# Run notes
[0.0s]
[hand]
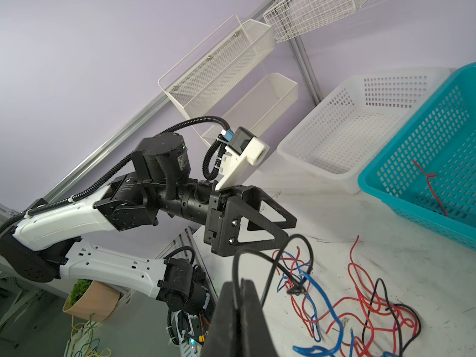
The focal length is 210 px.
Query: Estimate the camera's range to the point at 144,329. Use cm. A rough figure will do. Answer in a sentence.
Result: The image puts the point at 144,329 at a depth of 62 cm.
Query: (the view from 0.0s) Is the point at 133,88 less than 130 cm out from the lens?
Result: yes
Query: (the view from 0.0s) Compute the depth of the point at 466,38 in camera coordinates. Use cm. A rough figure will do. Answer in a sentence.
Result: From where the picture was taken, the point at 466,38 is about 42 cm away.
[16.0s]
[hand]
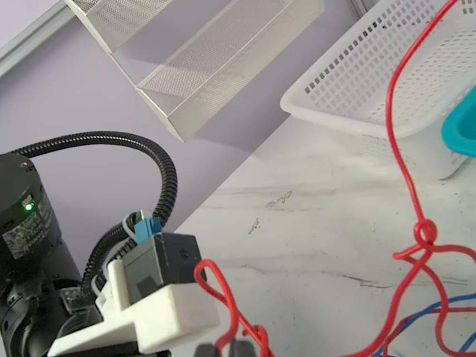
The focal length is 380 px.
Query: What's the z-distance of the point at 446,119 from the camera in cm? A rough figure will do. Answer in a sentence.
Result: In camera coordinates, the point at 446,119 has a depth of 32 cm.
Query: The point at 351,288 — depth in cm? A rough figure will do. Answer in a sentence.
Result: The point at 351,288 is at a depth of 40 cm.
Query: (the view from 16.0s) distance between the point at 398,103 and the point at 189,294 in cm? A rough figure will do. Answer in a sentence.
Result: A string stretched from the point at 398,103 to the point at 189,294 would measure 47 cm.
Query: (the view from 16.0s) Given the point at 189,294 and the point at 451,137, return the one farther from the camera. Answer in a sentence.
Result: When the point at 189,294 and the point at 451,137 are compared by camera distance, the farther is the point at 451,137.
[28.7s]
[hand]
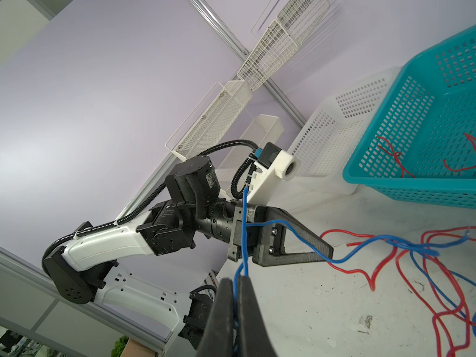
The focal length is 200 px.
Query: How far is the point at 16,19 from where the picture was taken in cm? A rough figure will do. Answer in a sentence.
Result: Relative to the camera, the point at 16,19 sits at a depth of 71 cm.
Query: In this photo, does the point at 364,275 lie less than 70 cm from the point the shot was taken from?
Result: yes
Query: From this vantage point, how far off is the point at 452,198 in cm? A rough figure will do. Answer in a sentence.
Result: The camera depth at the point at 452,198 is 30 cm.
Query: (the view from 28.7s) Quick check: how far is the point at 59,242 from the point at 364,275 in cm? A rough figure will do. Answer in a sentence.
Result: As the crow flies, the point at 59,242 to the point at 364,275 is 57 cm.
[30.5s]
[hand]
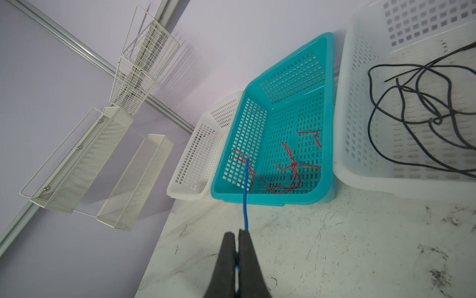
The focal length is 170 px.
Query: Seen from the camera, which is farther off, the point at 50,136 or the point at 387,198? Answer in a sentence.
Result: Of the point at 50,136 and the point at 387,198, the one with the larger depth is the point at 50,136.
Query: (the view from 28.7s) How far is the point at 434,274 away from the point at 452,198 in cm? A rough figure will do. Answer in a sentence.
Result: The estimated distance from the point at 452,198 to the point at 434,274 is 11 cm.
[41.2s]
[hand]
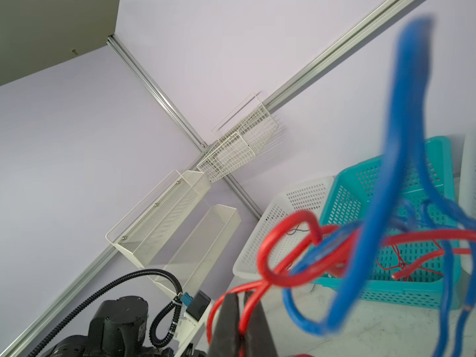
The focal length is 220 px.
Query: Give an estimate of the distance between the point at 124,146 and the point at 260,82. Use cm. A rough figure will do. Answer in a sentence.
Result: The Euclidean distance from the point at 124,146 to the point at 260,82 measures 52 cm.
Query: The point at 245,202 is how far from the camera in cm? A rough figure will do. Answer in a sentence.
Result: The camera sees the point at 245,202 at a depth of 103 cm.
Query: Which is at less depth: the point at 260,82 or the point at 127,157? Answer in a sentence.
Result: When the point at 260,82 and the point at 127,157 are compared by distance to the camera, the closer is the point at 260,82.
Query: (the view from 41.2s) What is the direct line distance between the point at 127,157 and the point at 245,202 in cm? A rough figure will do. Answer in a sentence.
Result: A string stretched from the point at 127,157 to the point at 245,202 would measure 52 cm.
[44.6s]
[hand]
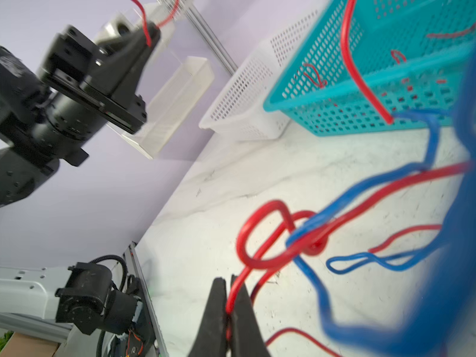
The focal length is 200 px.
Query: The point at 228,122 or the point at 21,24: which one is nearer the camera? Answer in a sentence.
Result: Of the point at 228,122 and the point at 21,24, the lower depth value goes to the point at 228,122.
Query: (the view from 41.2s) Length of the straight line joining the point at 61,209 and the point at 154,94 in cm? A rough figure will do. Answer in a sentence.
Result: The 3D distance between the point at 61,209 and the point at 154,94 comes to 51 cm.
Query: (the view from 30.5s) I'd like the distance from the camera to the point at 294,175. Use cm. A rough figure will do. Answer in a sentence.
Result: Looking through the camera, the point at 294,175 is about 36 cm away.
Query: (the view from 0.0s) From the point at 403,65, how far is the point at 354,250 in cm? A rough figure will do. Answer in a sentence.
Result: A string stretched from the point at 403,65 to the point at 354,250 would measure 48 cm.
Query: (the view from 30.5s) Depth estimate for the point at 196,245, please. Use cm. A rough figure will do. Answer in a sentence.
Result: The point at 196,245 has a depth from the camera of 49 cm.
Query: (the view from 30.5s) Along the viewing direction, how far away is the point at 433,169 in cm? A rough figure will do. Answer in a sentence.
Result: The point at 433,169 sits 21 cm from the camera.
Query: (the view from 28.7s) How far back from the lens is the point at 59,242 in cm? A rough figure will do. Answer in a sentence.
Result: The camera sees the point at 59,242 at a depth of 38 cm.
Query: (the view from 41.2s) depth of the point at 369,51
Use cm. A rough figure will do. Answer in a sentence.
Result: From the look of it, the point at 369,51 is 47 cm from the camera.
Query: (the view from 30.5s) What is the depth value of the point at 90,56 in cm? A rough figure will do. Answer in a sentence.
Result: The point at 90,56 lies at roughly 65 cm from the camera.
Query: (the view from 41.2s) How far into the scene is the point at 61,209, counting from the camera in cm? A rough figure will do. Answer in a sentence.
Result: The distance from the camera to the point at 61,209 is 66 cm.
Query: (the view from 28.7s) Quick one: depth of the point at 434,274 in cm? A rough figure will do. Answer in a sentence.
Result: Along the camera's viewing axis, the point at 434,274 is 30 cm out.
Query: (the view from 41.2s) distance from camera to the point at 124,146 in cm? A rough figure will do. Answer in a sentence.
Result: The distance between the lens and the point at 124,146 is 80 cm.
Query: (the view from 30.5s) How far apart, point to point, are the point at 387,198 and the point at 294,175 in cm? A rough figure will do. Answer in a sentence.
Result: The distance from the point at 387,198 to the point at 294,175 is 15 cm.
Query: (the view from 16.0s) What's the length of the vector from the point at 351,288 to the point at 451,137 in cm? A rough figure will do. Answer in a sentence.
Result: The estimated distance from the point at 451,137 to the point at 351,288 is 17 cm.
